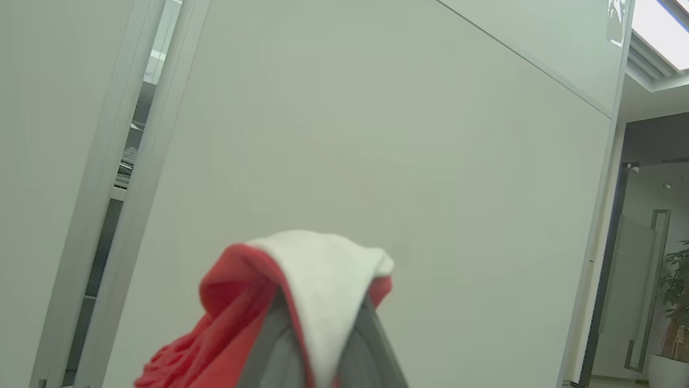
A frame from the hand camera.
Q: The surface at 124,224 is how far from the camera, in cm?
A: I'd estimate 46.7 centimetres.
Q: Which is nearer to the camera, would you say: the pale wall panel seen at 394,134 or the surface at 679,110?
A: It's the pale wall panel seen at 394,134.
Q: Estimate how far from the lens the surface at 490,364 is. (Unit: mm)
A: It's roughly 772 millimetres from the lens.
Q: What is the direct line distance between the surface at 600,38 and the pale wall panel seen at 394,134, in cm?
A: Just about 65.7 centimetres.
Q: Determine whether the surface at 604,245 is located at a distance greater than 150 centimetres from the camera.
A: Yes.
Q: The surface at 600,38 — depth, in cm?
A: 96.3 centimetres from the camera.
